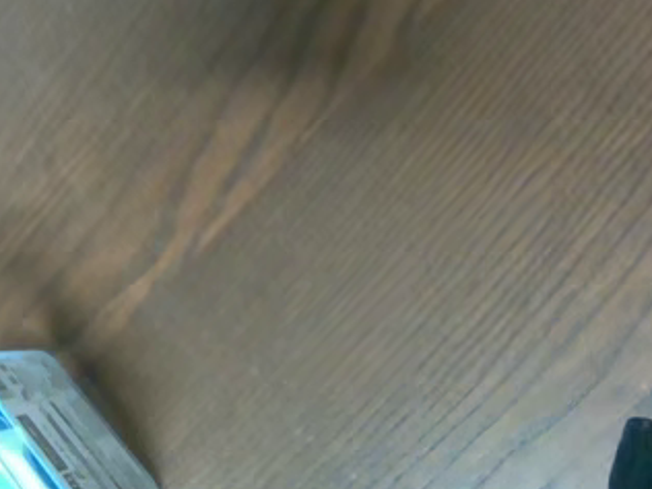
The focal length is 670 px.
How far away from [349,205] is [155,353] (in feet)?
0.401

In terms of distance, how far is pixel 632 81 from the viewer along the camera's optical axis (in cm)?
28.6

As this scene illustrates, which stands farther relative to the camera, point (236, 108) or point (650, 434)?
point (236, 108)

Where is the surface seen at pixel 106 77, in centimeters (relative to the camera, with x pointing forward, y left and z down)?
(35.0, 11.9, -9.0)

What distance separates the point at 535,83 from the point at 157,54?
7.40 inches

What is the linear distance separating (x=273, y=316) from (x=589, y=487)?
151 mm

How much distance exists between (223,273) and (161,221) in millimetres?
43

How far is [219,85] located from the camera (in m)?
0.333

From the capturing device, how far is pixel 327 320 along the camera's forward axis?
31.1 centimetres

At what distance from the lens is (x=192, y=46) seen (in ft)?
1.111

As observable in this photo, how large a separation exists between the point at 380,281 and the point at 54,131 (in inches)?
7.76

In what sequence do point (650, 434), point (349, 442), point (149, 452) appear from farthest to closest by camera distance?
1. point (149, 452)
2. point (349, 442)
3. point (650, 434)

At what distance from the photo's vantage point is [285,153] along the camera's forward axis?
322 millimetres

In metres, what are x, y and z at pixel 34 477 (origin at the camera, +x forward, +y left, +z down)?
(0.269, 0.120, 0.096)

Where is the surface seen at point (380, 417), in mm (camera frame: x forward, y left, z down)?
(302, -24, 77)

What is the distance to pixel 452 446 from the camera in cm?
29.3

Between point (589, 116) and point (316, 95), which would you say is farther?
point (316, 95)

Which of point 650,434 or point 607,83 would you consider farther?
point 607,83

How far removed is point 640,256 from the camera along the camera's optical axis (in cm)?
28.0

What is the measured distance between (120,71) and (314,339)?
0.576ft

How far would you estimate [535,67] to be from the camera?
0.296m

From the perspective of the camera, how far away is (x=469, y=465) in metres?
0.291

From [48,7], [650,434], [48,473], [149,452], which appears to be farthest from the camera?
[48,7]
